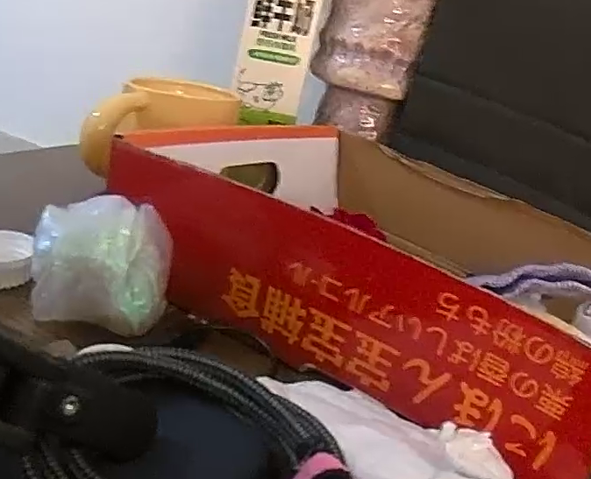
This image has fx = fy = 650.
range to the spot at pixel (501, 169) (centimeters) ... 59.2
3D dist the spot at pixel (397, 91) to the spot at pixel (354, 88) (centimeters) ... 4.3
deeper object, the spot at pixel (259, 355) vs the spot at pixel (583, 181) ... spot at pixel (583, 181)
